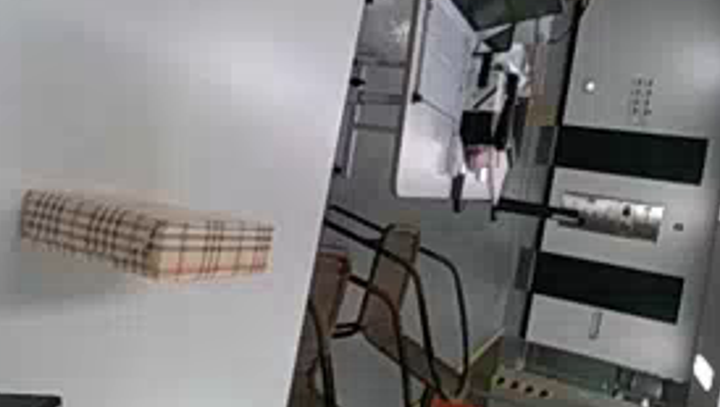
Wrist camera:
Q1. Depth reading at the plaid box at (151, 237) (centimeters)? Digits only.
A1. 27.0

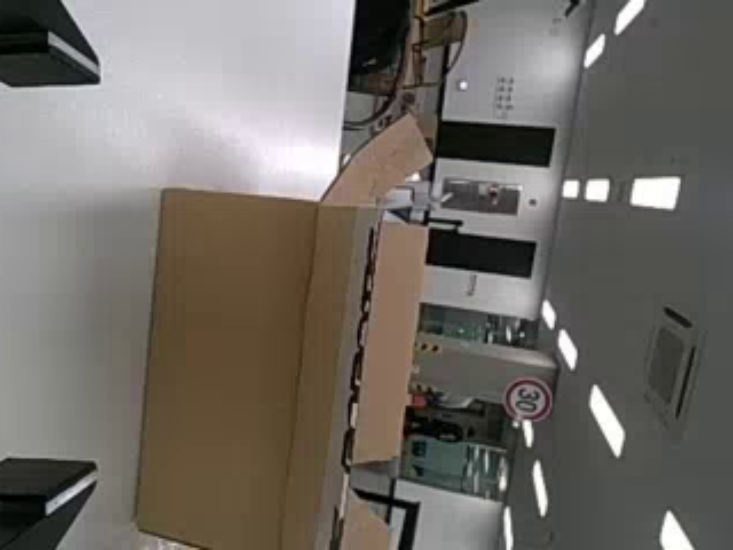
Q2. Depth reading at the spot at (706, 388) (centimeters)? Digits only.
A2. 349.3

